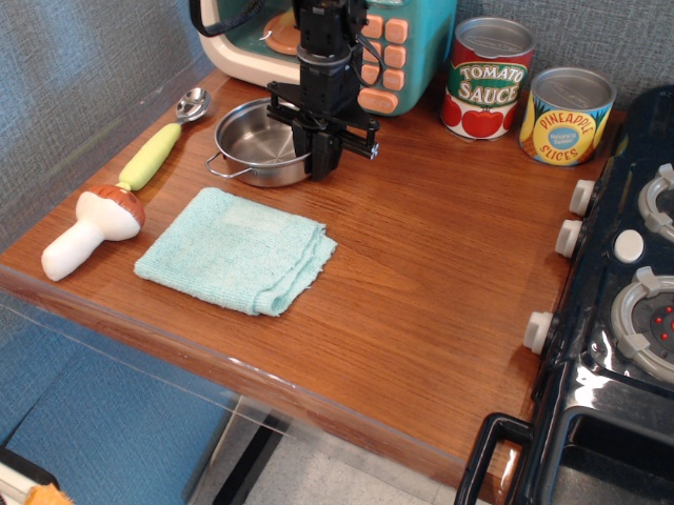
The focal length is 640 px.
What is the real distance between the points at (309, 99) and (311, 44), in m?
0.045
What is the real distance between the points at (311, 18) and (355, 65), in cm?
6.0
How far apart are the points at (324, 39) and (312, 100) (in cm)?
5.2
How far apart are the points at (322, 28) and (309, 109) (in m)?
0.067
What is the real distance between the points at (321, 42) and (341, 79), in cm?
3.7
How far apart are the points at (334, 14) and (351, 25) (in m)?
0.015
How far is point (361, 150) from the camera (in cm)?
49.7
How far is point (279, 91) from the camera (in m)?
0.508
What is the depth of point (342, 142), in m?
0.503
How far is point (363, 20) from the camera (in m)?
0.466
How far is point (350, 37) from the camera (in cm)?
45.2
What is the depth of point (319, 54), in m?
0.457
